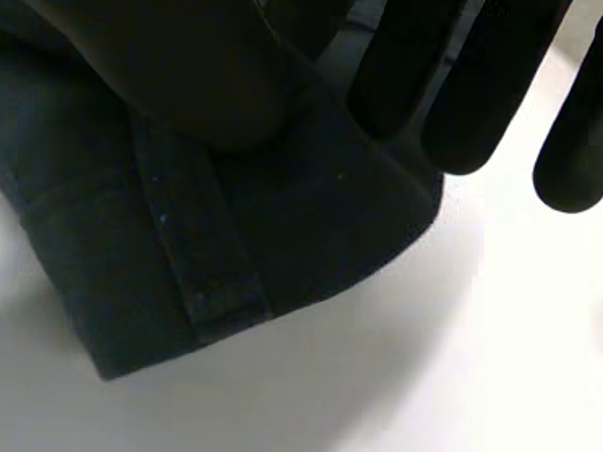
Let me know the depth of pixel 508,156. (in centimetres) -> 34.4 centimetres or so.
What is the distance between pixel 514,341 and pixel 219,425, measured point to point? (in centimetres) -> It's about 12.8 centimetres.
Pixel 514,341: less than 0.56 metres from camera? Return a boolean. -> True
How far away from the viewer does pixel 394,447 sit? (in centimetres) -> Approximately 17.8 centimetres.
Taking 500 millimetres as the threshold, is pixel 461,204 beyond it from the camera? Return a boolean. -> False
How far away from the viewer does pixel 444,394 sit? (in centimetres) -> I'd estimate 20.0 centimetres.
